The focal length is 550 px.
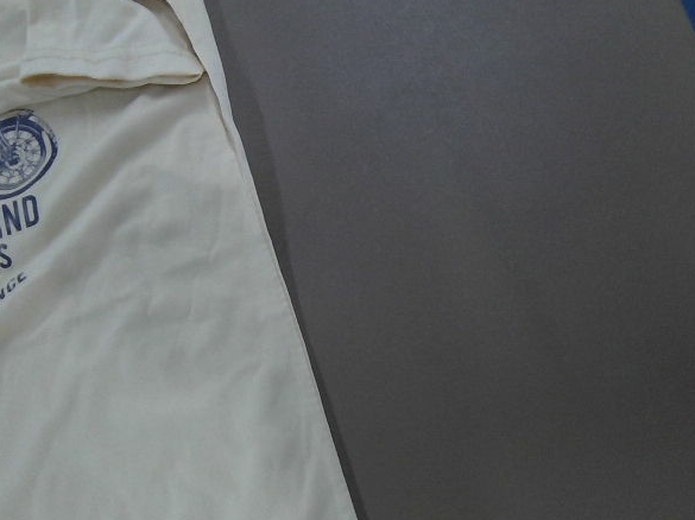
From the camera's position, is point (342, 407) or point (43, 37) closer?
point (342, 407)

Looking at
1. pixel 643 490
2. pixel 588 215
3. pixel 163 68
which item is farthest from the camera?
pixel 163 68

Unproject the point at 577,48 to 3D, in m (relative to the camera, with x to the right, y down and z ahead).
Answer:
(0.113, -0.104, 0.272)

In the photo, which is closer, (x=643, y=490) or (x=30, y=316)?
(x=643, y=490)

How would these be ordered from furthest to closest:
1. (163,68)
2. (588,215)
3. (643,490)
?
(163,68), (588,215), (643,490)

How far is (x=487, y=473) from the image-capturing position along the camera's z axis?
0.237 metres

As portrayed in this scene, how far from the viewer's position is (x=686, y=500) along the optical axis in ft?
0.741

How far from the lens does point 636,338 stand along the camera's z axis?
0.792ft

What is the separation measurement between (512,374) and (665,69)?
0.164m

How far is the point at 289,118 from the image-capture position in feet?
0.934

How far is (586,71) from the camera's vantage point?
0.269m

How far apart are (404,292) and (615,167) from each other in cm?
11.4

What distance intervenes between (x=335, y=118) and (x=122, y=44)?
0.404 feet

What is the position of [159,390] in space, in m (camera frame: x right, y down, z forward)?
(-0.090, 0.062, 0.261)

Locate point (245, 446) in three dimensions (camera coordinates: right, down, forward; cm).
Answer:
(-4.7, 8.6, 25.0)

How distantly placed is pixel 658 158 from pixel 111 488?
297 mm

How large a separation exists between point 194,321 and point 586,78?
0.733 ft

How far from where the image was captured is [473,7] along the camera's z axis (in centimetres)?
28.4

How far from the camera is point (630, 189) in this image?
255 millimetres

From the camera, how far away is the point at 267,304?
264 millimetres

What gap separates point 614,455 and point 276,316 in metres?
0.160

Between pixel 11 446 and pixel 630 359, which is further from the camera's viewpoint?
pixel 11 446

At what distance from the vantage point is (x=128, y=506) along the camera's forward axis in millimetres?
250
